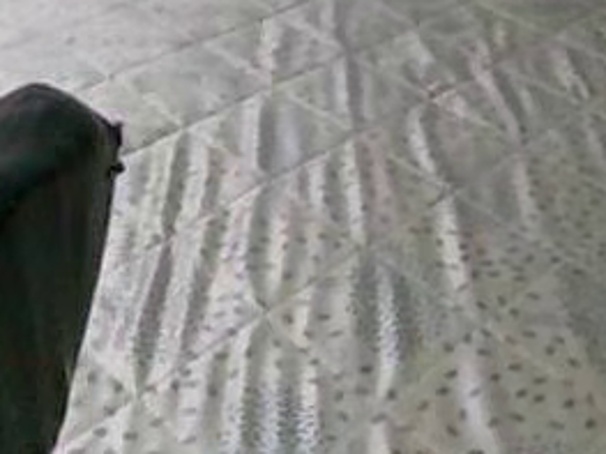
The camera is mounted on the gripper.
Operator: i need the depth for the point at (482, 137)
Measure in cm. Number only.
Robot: 77.5
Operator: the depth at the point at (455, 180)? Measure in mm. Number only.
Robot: 731
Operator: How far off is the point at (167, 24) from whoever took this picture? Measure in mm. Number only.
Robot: 874
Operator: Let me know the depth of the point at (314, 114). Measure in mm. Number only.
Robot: 783
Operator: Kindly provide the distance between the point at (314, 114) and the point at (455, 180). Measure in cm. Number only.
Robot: 13.4
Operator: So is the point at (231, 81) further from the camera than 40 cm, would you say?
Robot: yes
